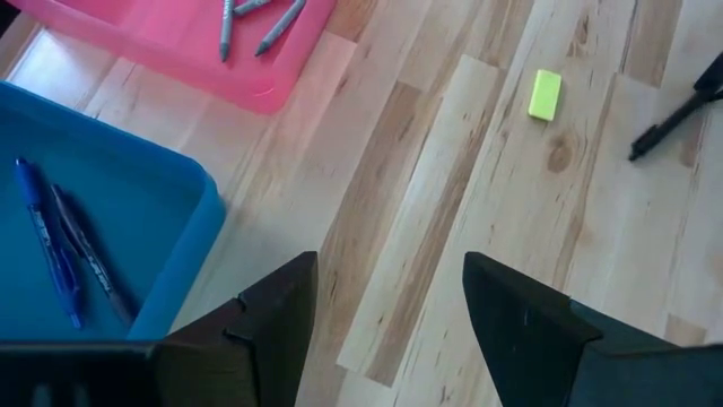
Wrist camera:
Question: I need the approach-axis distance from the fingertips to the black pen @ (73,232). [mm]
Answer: 150 millimetres

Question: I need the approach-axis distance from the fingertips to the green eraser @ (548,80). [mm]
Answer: 245 millimetres

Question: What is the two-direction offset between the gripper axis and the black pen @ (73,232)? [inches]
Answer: 9.0 inches left; 2.2 inches down

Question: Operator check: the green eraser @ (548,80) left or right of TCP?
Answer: right

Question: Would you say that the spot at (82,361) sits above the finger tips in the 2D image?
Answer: no

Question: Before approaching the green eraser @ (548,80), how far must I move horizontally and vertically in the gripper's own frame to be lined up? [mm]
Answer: 152 millimetres right; 51 millimetres up

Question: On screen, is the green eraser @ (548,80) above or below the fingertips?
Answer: above

